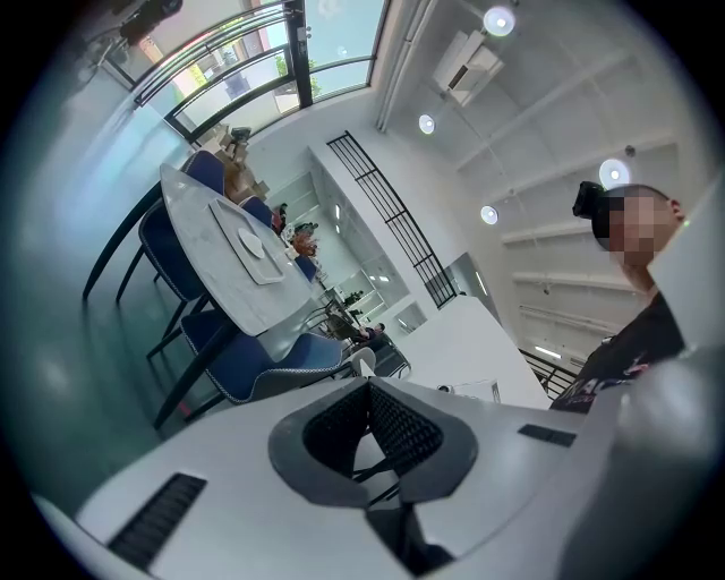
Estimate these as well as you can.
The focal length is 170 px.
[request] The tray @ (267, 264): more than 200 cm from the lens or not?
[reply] no
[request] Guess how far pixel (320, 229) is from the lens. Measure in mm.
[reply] 5620 mm
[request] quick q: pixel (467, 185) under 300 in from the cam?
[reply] yes
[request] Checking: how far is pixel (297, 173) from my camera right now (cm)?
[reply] 457.9 cm
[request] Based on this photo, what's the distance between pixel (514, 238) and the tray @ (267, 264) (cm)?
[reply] 582.3 cm
